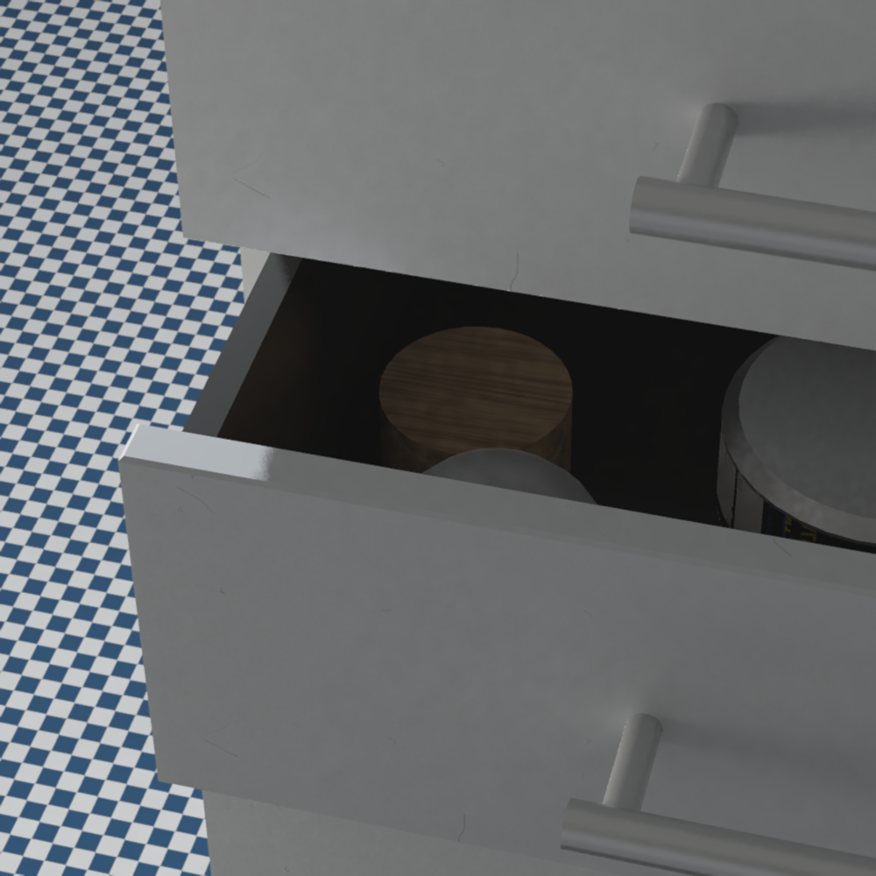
**Question:** Roughly how much farther back than point (647, 204) is the cylinder at (474, 399)?
A) 663 mm
B) 1238 mm
C) 190 mm
D) 355 mm
**Answer:** C

**Question:** How far from the camera would you say point (325, 268) is?
A) 690 mm
B) 442 mm
**Answer:** A

**Question:** What's the depth of point (261, 759) in this frame?
A) 458 mm
B) 325 mm
C) 644 mm
D) 231 mm
**Answer:** C

**Question:** How far back from the lens is point (332, 596)?
A) 352 mm
B) 601 mm
C) 1027 mm
D) 206 mm
**Answer:** B

**Question:** What is the direct line distance between the cylinder at (474, 399) and point (325, 268)?
A) 27 mm
B) 14 mm
C) 108 mm
D) 54 mm
**Answer:** D

**Question:** Hey, which is nearer the camera, point (166, 95) or point (300, 245)?
A) point (300, 245)
B) point (166, 95)
**Answer:** A

